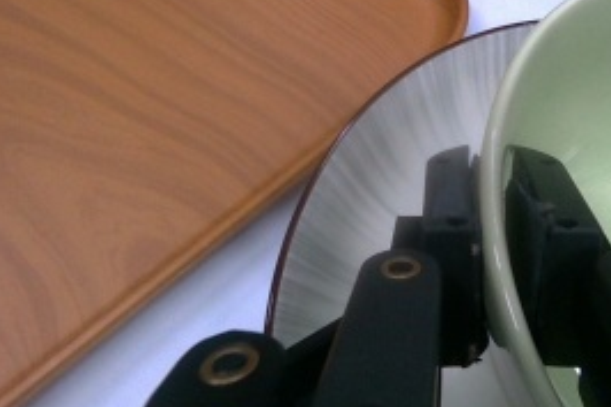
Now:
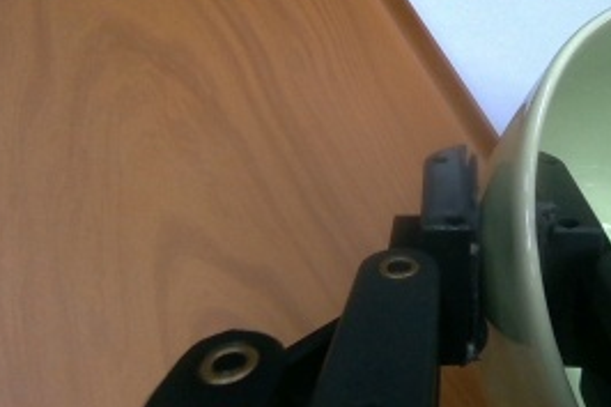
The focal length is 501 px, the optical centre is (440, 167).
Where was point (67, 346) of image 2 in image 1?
out of view
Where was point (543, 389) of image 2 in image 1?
on the gripper
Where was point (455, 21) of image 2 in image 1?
out of view
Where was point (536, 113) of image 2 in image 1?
moved
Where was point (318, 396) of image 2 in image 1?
on the gripper
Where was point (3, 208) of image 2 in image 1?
out of view
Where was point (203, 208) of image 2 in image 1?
out of view
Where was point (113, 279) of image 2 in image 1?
out of view
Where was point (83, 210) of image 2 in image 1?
out of view
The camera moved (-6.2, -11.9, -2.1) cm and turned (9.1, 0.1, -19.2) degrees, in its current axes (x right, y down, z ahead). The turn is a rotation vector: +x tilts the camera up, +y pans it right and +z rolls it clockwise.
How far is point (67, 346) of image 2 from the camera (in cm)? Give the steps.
Same point in image 1: out of view, so can't triangulate
Depth by eye ≈ 14.9 cm
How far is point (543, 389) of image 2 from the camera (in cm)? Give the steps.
Same point in image 1: it moves with the camera, so can't triangulate
Depth by eye ≈ 7.3 cm
